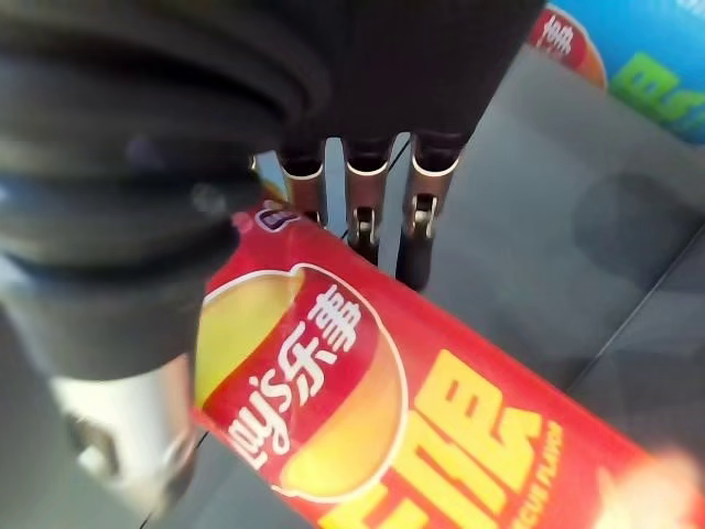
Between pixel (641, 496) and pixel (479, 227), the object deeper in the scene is pixel (479, 227).
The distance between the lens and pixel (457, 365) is 8.9 centimetres.
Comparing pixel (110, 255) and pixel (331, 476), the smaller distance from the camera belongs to pixel (110, 255).
